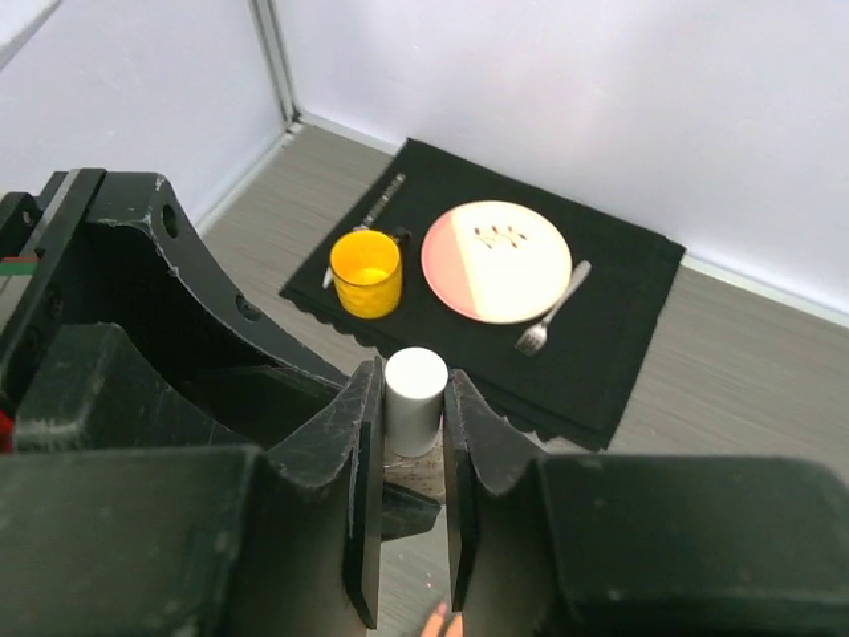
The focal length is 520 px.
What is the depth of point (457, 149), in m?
0.829
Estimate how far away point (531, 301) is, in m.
0.696
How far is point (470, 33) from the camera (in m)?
0.666
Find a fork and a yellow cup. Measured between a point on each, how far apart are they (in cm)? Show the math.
Fork: at (532, 341), depth: about 66.8 cm
Yellow cup: at (366, 255), depth: about 68.2 cm
Gap in the image plane: about 24.2 cm
Depth gap = 68.2 - 66.8 = 1.4 cm
Distance = sqrt(gap in the image plane^2 + depth gap^2) = sqrt(24.2^2 + 1.4^2) = 24.2 cm
